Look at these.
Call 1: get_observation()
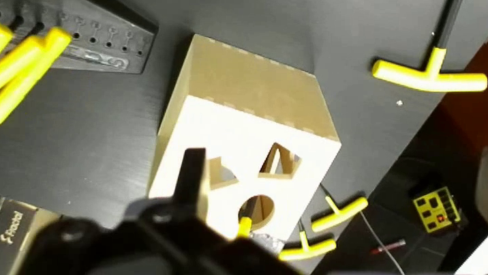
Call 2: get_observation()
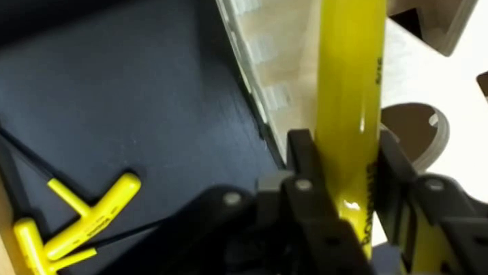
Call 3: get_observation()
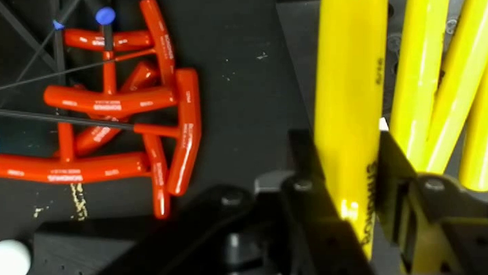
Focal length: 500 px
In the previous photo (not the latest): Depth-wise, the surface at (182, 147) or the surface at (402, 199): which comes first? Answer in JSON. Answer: {"value": "surface at (402, 199)"}
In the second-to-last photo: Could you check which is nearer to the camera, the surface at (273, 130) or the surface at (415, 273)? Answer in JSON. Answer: {"value": "surface at (415, 273)"}
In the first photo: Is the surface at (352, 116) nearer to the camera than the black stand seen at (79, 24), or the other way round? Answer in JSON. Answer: {"value": "black stand seen at (79, 24)"}
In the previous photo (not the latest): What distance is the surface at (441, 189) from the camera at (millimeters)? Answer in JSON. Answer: {"value_mm": 126}
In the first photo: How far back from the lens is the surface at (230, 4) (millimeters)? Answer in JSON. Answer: {"value_mm": 509}
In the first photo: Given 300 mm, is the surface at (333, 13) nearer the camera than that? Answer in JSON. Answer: {"value": false}
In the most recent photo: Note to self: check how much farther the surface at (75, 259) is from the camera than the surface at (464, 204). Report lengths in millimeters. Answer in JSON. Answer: {"value_mm": 318}
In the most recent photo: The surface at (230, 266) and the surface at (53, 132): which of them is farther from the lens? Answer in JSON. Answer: {"value": "surface at (53, 132)"}
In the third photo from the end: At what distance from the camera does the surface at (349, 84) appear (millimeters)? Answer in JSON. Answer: {"value_mm": 565}
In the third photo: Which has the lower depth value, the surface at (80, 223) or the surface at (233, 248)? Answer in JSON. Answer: {"value": "surface at (233, 248)"}
